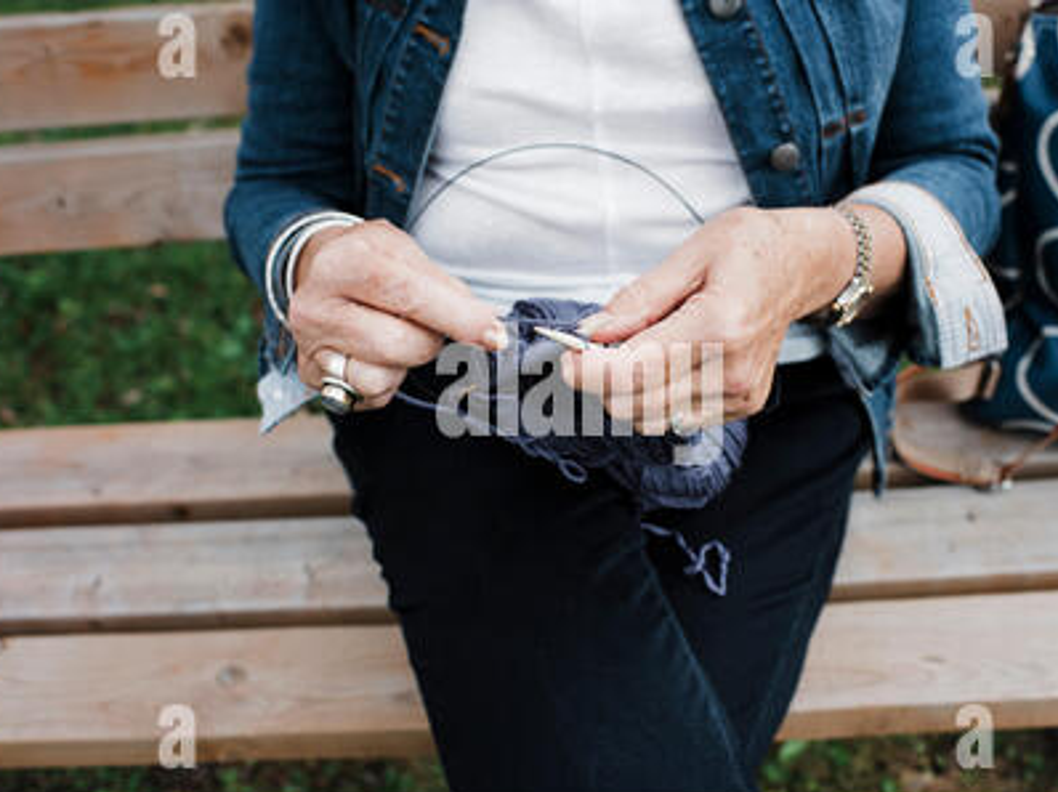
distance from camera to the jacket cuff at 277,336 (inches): 35.2
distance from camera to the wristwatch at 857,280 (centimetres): 83.3
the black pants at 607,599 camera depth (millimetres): 822
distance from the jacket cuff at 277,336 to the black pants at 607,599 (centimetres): 24.2
